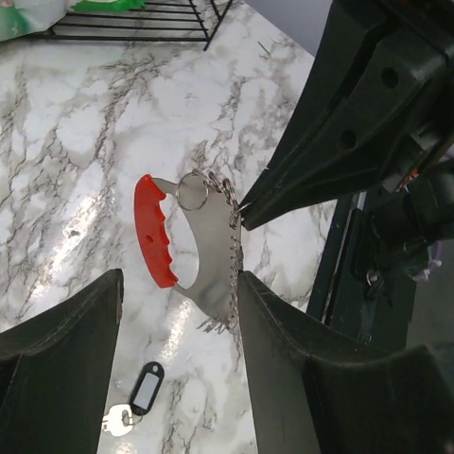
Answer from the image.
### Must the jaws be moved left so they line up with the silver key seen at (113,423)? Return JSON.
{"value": true}

